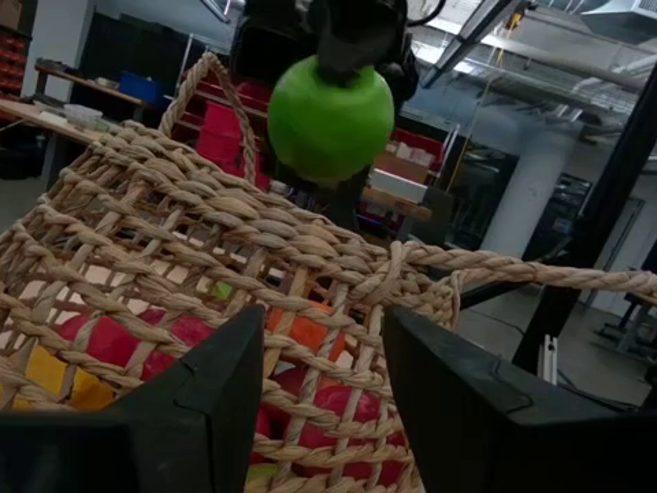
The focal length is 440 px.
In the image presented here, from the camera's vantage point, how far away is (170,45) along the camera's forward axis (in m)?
4.00

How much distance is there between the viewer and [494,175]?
4.83 meters

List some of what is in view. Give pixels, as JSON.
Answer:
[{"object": "loop handle", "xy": [207, 102]}]

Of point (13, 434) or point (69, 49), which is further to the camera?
point (69, 49)

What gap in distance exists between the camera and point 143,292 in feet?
0.57

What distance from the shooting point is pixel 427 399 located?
3.29 inches

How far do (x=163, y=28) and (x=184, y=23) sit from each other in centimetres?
19.7

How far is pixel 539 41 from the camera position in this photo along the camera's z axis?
3939 millimetres

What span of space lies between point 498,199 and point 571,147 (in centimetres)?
84.9

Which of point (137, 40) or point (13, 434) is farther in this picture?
point (137, 40)

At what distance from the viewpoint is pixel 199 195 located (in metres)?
0.20

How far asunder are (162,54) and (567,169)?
418.4 centimetres

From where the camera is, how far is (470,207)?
4889 millimetres

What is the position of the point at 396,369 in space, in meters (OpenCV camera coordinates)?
(0.014, 0.027, 0.098)

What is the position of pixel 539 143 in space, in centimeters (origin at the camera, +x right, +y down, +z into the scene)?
(216.6, -106.5, 476.4)

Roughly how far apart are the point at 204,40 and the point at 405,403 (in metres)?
4.67

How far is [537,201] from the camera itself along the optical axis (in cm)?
477.0

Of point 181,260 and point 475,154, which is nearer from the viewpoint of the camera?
point 181,260
